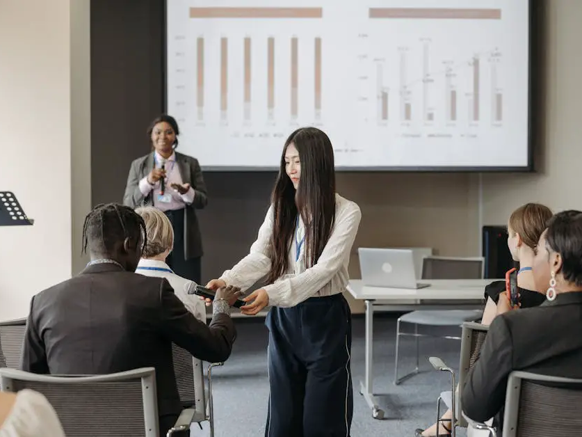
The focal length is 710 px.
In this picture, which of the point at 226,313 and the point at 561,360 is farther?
the point at 226,313

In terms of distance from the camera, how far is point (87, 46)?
203 inches

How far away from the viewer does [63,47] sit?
4736 mm

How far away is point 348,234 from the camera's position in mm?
2473

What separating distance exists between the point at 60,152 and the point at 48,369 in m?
3.07

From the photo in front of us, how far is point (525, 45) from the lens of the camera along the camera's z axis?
572 centimetres

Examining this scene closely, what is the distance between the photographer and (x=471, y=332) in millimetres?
2301

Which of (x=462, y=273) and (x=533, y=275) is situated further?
(x=462, y=273)

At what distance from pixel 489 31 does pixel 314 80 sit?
1.47 meters

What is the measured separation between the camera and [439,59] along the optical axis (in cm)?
575

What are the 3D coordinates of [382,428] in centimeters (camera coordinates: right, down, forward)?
(47, 108, 366)

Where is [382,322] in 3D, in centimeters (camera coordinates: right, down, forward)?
(83, 95, 645)

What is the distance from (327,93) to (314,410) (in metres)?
3.65

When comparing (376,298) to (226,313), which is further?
(376,298)

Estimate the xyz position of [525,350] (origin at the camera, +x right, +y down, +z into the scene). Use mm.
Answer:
(569, 320, 1719)

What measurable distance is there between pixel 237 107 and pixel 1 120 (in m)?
1.81

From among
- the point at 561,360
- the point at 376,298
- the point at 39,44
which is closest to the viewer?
the point at 561,360

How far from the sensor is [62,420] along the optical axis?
1.70 metres

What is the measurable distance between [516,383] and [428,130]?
425 centimetres

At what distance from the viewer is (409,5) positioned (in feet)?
18.8

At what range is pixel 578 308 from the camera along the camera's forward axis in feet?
5.61

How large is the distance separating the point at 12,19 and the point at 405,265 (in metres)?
3.01

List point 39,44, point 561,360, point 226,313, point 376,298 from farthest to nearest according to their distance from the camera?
point 39,44, point 376,298, point 226,313, point 561,360
